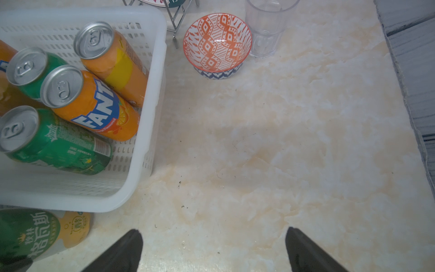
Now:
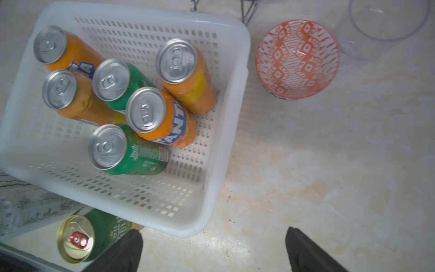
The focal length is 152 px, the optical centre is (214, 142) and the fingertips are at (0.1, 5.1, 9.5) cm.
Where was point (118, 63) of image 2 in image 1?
[37, 51]
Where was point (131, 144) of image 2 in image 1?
[47, 123]
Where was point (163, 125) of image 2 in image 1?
[82, 98]
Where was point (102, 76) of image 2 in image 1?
[17, 64]
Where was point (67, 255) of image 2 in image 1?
out of view
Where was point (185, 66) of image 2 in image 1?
[103, 43]
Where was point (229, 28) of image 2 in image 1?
[147, 15]
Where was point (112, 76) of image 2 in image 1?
[29, 63]
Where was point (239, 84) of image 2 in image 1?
[158, 55]
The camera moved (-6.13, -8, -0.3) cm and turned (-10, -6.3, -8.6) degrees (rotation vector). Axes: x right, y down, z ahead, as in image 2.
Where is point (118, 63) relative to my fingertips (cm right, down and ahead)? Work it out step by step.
In image 1: (37, 51)
Lens distortion: small
Corrected for the turn = (37, 51) rotated by (10, 6.3, 8.6) degrees = (69, -2)
Shift in y = -2 - 63 = -65 px
Pixels from centre = -2 - 142 = -144 px
Depth = (focal length * move down - pixels from centre * move ahead) / shift = (152 * (-8) - (-144) * (-0.3)) / (-65) = (-1216 - 43.2) / (-65) = -1259.2 / (-65) = 19.4 cm
Right of the camera: about -12.3 cm
Down from the camera: about -9.4 cm
Offset = (right, down, depth) - fingertips = (-12.3, -9.4, 19.4) - (0.1, 5.1, 9.5) = (-12.4, -14.5, 9.9) cm
Would closing now pinch that exact spot? no
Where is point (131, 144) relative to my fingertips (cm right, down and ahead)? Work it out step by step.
In image 1: (47, 123)
Lens distortion: small
Corrected for the turn = (47, 123) rotated by (10, 6.3, 8.6) degrees = (79, 76)
Shift in y = 76 - 144 = -68 px
Pixels from centre = 76 - 142 = -66 px
Depth = (focal length * move down - pixels from centre * move ahead) / shift = (152 * (-8) - (-66) * (-0.3)) / (-68) = (-1216 - 19.8) / (-68) = -1235.8 / (-68) = 18.2 cm
Right of the camera = (x - centre x) * depth / focal length = (131 - 214) * 18.2 / 152 = -9.9 cm
Down from the camera = (y - centre y) * depth / focal length = (144 - 142) * 18.2 / 152 = 0.2 cm
Offset = (right, down, depth) - fingertips = (-9.9, 0.2, 18.2) - (0.1, 5.1, 9.5) = (-10.0, -4.9, 8.7) cm
Would closing now pinch that exact spot? no
